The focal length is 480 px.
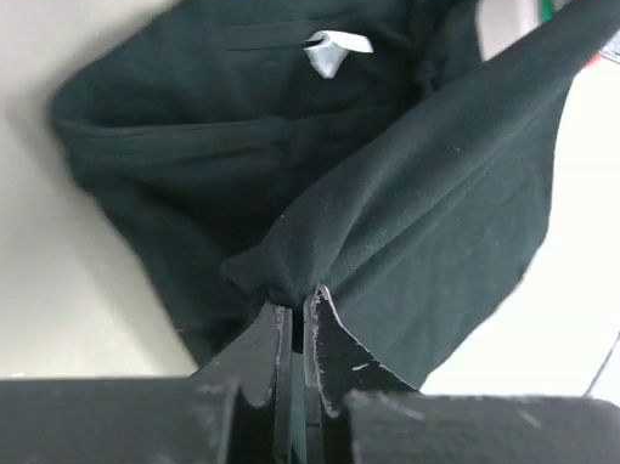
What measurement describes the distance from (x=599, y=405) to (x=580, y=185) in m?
0.586

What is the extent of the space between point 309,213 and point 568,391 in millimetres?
118

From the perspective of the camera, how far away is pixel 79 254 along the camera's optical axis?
170 mm

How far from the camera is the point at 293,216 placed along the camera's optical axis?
0.150 m

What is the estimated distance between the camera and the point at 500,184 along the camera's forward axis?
0.297 metres

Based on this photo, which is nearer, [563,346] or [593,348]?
[563,346]

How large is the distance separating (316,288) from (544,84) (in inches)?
5.57

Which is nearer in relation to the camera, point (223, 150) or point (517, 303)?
point (223, 150)

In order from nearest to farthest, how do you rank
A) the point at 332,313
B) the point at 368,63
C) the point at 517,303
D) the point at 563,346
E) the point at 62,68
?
the point at 332,313 < the point at 62,68 < the point at 368,63 < the point at 517,303 < the point at 563,346

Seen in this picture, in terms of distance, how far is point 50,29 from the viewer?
0.155m

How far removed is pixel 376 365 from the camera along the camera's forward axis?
8.5cm

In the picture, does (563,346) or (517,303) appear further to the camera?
(563,346)

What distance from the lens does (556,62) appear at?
0.678 feet

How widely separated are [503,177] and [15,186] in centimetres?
26.1

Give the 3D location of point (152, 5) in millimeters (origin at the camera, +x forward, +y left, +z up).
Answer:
(178, 60, 86)

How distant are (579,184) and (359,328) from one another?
429 millimetres

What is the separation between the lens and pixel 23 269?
157 mm

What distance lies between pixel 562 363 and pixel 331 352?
0.589 metres

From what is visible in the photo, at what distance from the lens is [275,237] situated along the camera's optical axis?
145 millimetres

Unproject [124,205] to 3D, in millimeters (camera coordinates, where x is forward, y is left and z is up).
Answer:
(175, 69, 10)

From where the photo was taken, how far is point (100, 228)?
0.174 metres

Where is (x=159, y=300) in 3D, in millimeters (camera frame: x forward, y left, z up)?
(193, 62, -28)

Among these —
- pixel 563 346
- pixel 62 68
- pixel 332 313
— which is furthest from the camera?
pixel 563 346
